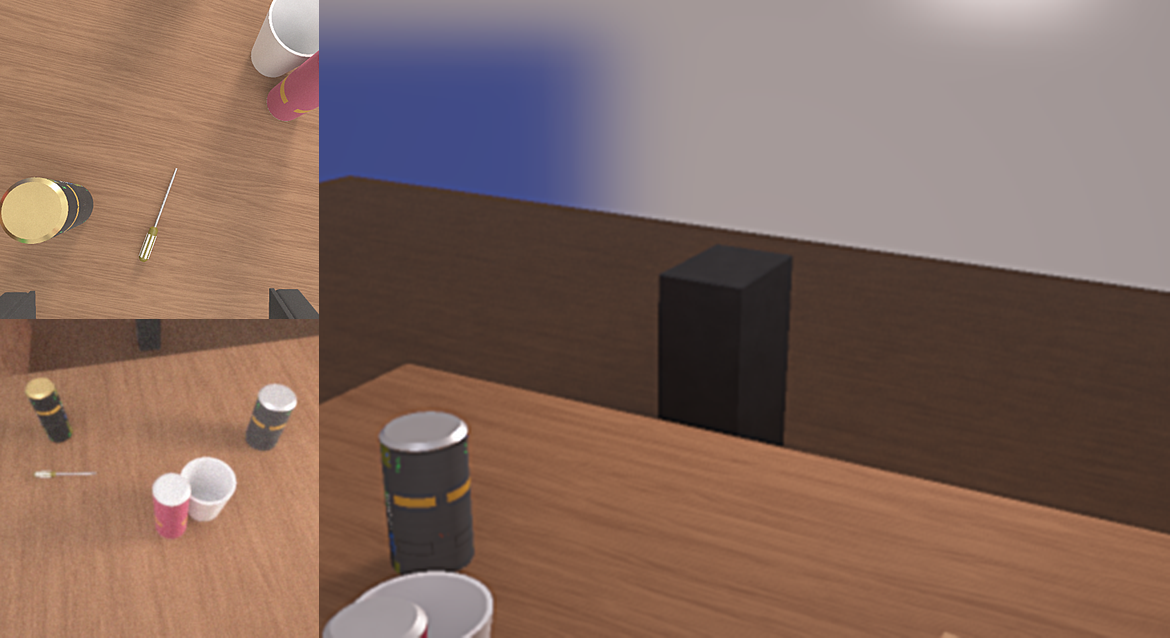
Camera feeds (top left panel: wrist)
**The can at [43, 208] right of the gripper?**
No.

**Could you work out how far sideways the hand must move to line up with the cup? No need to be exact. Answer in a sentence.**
It comes to 7 inches to the right.

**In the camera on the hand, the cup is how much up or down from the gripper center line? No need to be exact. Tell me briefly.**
9 inches up relative to the gripper axis.

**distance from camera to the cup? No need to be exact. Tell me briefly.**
Around 16 inches.

